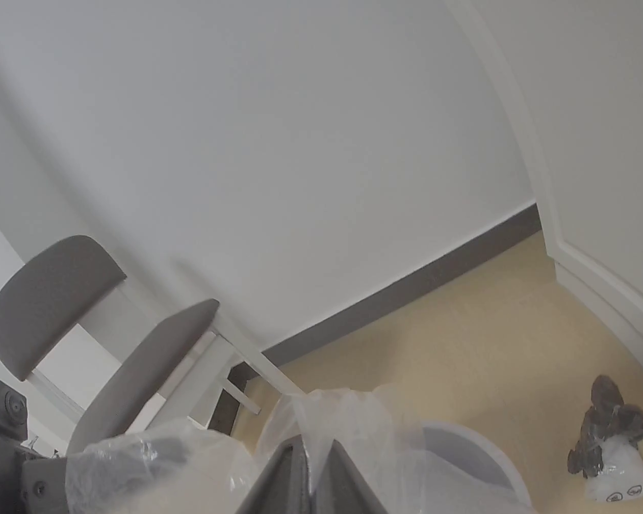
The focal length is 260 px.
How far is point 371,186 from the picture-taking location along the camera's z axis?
0.662 m

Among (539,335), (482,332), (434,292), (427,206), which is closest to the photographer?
(539,335)

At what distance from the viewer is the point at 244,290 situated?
0.800 metres

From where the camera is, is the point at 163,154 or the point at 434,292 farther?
the point at 434,292

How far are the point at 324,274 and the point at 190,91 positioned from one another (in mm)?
612

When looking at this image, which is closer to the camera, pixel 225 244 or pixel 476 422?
pixel 476 422

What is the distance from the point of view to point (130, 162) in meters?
0.643

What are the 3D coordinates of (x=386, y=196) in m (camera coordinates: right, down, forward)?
(0.166, -0.155, 0.671)

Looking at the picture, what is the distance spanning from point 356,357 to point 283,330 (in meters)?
0.268

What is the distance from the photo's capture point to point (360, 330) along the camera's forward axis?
2.712 feet

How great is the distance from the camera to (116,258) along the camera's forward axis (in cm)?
76.2

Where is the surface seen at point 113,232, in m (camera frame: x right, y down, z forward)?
(-0.678, -0.107, 0.726)

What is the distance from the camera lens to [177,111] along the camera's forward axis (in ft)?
1.947

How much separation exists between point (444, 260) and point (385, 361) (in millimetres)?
333

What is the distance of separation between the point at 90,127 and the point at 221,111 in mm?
436

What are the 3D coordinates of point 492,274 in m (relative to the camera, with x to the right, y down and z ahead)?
(0.481, 0.034, 0.671)

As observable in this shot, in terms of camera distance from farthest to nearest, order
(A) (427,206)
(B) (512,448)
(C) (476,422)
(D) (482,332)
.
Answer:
(A) (427,206), (D) (482,332), (C) (476,422), (B) (512,448)

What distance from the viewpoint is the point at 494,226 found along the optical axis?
0.680 metres

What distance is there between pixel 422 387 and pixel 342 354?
0.310m

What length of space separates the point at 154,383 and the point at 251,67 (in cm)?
67.7

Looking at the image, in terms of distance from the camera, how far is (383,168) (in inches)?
25.33

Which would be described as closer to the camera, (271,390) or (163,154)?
(163,154)

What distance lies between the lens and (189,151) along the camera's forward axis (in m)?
0.635
